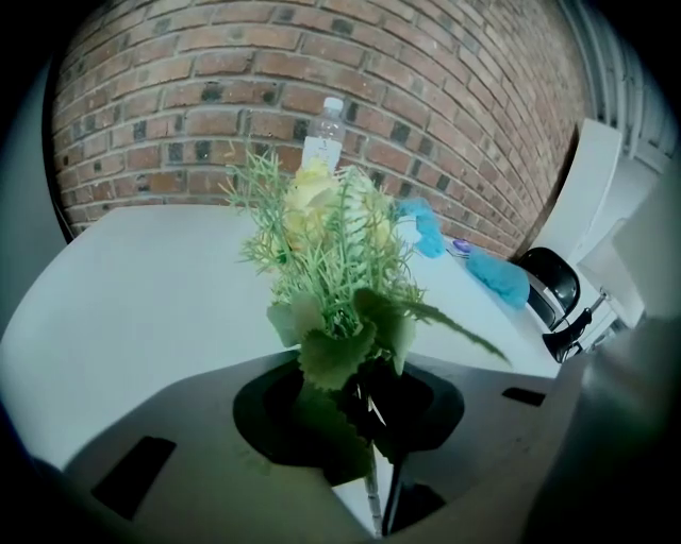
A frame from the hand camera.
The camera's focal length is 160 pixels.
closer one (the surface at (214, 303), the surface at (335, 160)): surface at (214, 303)
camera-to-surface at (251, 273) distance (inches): 7
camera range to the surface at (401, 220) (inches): 15
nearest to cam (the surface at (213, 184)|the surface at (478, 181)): surface at (213, 184)
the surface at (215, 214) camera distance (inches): 10
